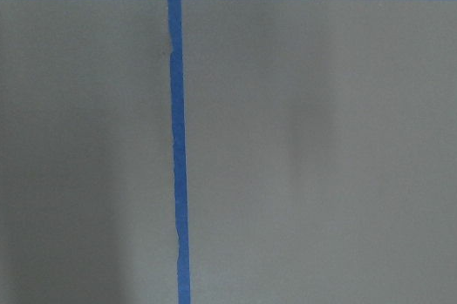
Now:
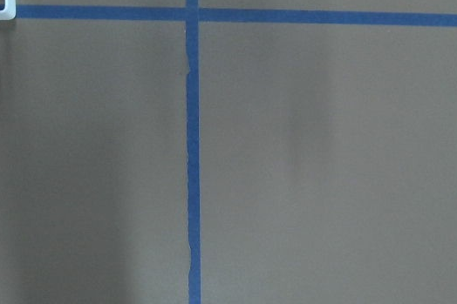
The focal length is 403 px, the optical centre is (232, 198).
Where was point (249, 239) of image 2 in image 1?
[239, 225]
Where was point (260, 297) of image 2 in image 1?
[251, 284]
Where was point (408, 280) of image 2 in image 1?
[403, 264]
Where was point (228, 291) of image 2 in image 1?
[219, 278]
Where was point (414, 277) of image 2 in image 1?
[410, 261]
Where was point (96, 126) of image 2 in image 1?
[77, 110]
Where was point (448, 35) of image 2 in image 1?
[443, 8]
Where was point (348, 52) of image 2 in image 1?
[339, 28]
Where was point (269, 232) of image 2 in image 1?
[260, 217]
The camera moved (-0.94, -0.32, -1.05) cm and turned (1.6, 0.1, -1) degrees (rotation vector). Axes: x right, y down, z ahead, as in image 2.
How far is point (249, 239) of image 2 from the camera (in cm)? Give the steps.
Same point in image 1: (239, 225)
Lens distortion: small
Corrected for the turn = (239, 225) rotated by (-1.6, -0.1, 1) degrees = (238, 236)
Parallax in x = 238 - 249 = -11 px
Pixels from centre = 238 - 232 = 6 px
Depth = (focal length · move right - pixels from centre · move ahead) / parallax = (403 · (-0.94) - 6 · (-1.05)) / (-11) = (-378.82 - (-6.3)) / (-11) = -372.52 / (-11) = 33.9 cm
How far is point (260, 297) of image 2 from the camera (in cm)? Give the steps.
Same point in image 1: (251, 284)
Lens distortion: small
Corrected for the turn = (251, 284) rotated by (-1.6, -0.1, 1) degrees = (249, 296)
Parallax in x = 249 - 260 = -11 px
Pixels from centre = 249 - 232 = 17 px
Depth = (focal length · move right - pixels from centre · move ahead) / parallax = (403 · (-0.94) - 17 · (-1.05)) / (-11) = (-378.82 - (-17.85)) / (-11) = -360.97 / (-11) = 32.8 cm
